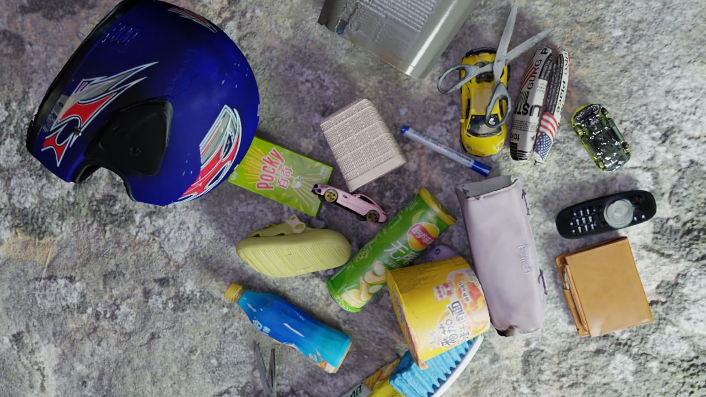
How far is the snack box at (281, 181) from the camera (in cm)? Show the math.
Opposite edges: (235, 168), (322, 202)
Actual span parallel to the image plane ~ 14.9 cm
Span in the image = sqrt((322 - 235)**2 + (202 - 168)**2) = 93 px
Focal length ~ 510 px
Distance = focal length * actual span / span in the image = 510 * 14.9 / 93 = 81.7 cm
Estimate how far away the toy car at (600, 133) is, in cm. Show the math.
Opposite edges: (582, 106), (620, 167)
Actual span parallel to the image plane ~ 10.2 cm
Span in the image = sqrt((620 - 582)**2 + (167 - 106)**2) = 72 px
Distance = focal length * actual span / span in the image = 510 * 10.2 / 72 = 72.2 cm
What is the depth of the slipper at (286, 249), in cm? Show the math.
Opposite edges: (238, 256), (343, 236)
Actual span parallel to the image plane ~ 16.7 cm
Span in the image = sqrt((343 - 238)**2 + (256 - 236)**2) = 107 px
Distance = focal length * actual span / span in the image = 510 * 16.7 / 107 = 79.6 cm
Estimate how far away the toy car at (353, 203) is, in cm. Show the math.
Opposite edges: (314, 184), (385, 221)
Actual span parallel to the image plane ~ 12.0 cm
Span in the image = sqrt((385 - 314)**2 + (221 - 184)**2) = 80 px
Distance = focal length * actual span / span in the image = 510 * 12.0 / 80 = 76.5 cm
